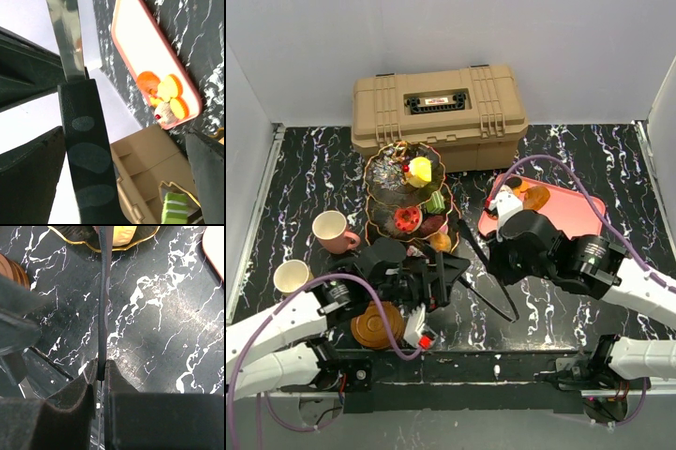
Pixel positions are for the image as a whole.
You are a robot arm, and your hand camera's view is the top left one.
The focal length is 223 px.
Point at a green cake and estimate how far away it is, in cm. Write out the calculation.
Position in the image: (174, 207)
Edges: (163, 208), (187, 208)
Size in the image = 187 - 163 = 24 px
Actual size: about 3.1 cm
Distance from the camera = focal length * actual size / size in the image = 223 * 3.1 / 24 = 28.8 cm
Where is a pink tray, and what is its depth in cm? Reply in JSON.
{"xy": [142, 45], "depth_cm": 50.3}
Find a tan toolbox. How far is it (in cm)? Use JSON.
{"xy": [147, 158], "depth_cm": 54.3}
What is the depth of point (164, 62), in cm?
44.7
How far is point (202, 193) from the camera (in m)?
0.116
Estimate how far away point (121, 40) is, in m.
0.599
